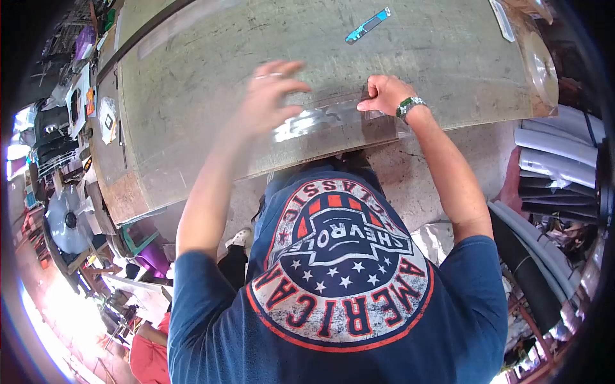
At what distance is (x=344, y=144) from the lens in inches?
16.83

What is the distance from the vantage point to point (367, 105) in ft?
1.229

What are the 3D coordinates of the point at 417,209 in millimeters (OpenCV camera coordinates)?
(841, 161, 1387)

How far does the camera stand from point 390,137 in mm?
423

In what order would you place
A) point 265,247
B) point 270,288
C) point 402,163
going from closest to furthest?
1. point 270,288
2. point 265,247
3. point 402,163

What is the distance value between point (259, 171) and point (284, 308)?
0.339 meters

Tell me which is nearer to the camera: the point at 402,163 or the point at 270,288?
the point at 270,288

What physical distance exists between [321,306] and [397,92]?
353mm

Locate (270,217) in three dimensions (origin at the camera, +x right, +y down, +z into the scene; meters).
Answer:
(-0.071, 0.050, 0.342)

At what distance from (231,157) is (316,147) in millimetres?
200

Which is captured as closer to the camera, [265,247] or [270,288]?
[270,288]

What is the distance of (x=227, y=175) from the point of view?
0.294 meters

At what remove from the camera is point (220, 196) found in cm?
29.6

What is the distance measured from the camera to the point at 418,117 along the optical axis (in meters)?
0.279

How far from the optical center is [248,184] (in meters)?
1.328

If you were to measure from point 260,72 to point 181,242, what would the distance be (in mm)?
321

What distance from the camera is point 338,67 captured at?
37.0 cm

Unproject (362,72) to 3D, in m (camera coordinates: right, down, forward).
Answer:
(0.113, -0.260, 0.371)

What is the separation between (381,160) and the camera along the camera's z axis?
4.136 feet

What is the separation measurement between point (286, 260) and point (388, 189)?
1267mm

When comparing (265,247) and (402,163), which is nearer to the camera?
(265,247)

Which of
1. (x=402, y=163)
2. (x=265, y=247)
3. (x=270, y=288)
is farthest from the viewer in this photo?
(x=402, y=163)

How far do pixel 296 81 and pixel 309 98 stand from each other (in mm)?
89
